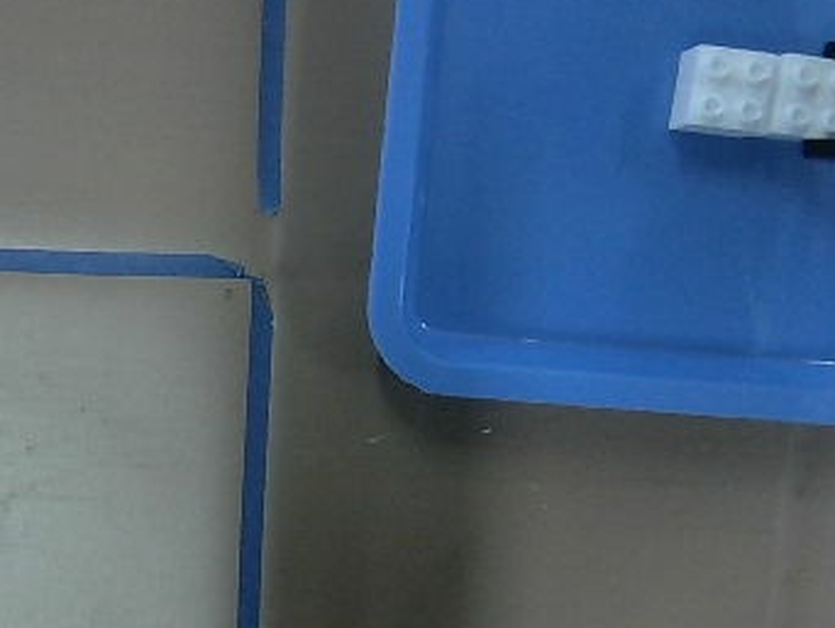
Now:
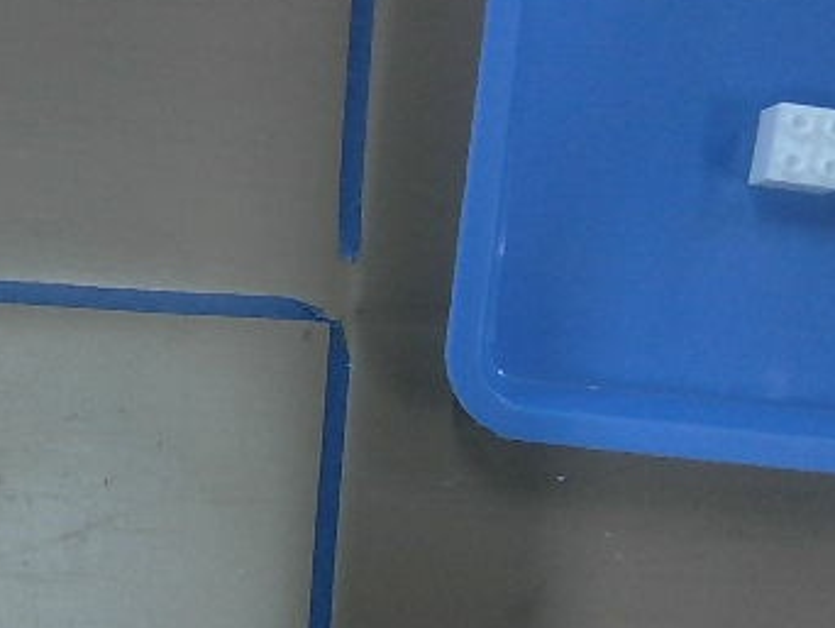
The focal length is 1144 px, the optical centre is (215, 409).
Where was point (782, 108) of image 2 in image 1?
[701, 51]
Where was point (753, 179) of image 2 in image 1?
[673, 124]
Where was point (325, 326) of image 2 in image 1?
[247, 283]
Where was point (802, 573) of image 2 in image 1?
[726, 518]
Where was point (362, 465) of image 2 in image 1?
[288, 424]
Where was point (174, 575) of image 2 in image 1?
[101, 542]
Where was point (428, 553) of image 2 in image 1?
[357, 511]
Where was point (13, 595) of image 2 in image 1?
out of view
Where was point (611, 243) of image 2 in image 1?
[533, 192]
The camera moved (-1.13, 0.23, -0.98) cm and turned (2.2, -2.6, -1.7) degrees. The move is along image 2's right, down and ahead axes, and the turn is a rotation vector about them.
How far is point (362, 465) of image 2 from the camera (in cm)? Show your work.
Same point in image 1: (288, 424)
Lens distortion: small
With the camera's turn undone = (288, 424) rotated by (-2.2, 2.6, 1.7) degrees = (339, 471)
Parallax in x = 339 - 362 = -23 px
Pixels from centre = 339 - 215 = 124 px
Depth = (focal length * move right - pixels from centre * move ahead) / parallax = (1144 * (-1.13) - 124 * (-0.98)) / (-23) = (-1292.72 - (-121.52)) / (-23) = -1171.2 / (-23) = 50.9 cm
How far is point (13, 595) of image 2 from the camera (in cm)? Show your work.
Same point in image 1: out of view, so can't triangulate
Depth: about 51.4 cm
